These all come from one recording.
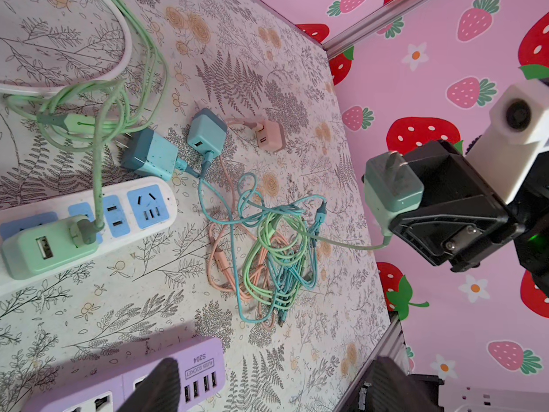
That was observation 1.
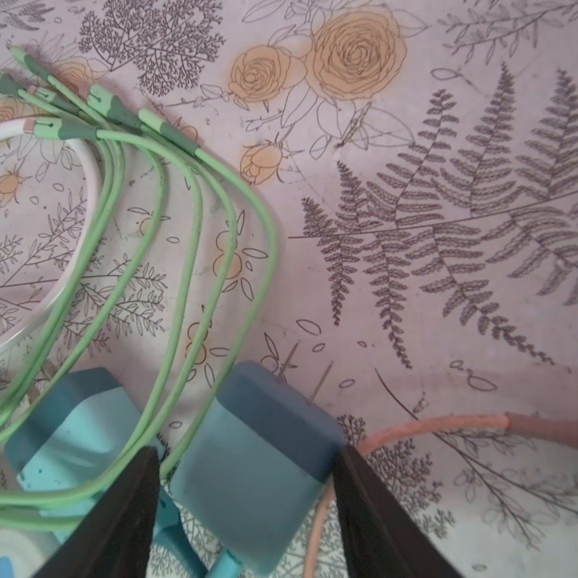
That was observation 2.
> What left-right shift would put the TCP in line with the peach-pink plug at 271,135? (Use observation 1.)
1.5 cm left, more or less.
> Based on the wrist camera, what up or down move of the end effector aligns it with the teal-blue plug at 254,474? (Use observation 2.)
I'd say 0.5 cm down.
